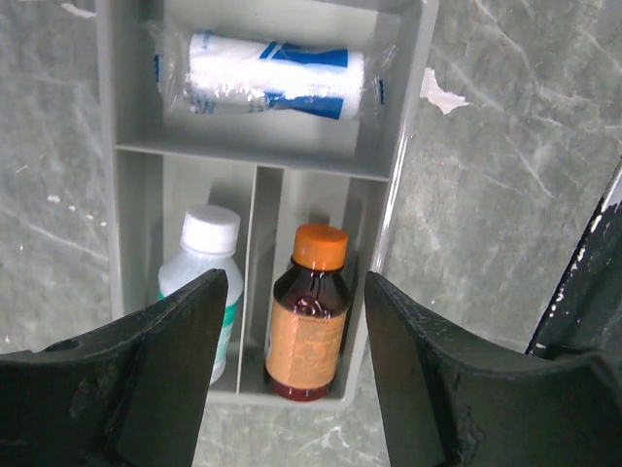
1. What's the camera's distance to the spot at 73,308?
about 24.4 cm
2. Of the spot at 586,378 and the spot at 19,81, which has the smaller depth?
the spot at 586,378
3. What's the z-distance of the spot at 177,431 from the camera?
about 10.9 cm
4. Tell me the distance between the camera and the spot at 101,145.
about 21.0 cm
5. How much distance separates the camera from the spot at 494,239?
about 24.0 cm
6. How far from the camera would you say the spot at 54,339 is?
about 25.1 cm
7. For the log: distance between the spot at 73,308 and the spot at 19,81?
about 13.6 cm
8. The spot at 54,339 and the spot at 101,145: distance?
about 13.7 cm
